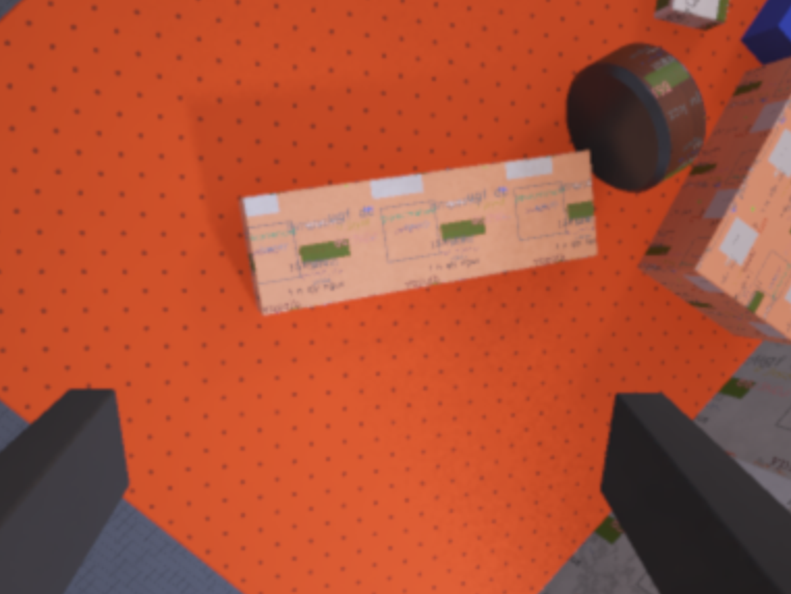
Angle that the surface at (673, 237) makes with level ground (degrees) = 90°
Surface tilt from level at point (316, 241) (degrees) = 0°
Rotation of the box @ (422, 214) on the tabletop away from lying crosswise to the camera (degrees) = 8°
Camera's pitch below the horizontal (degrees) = 71°
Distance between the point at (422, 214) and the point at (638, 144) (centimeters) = 13 cm
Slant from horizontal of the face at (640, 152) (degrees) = 90°
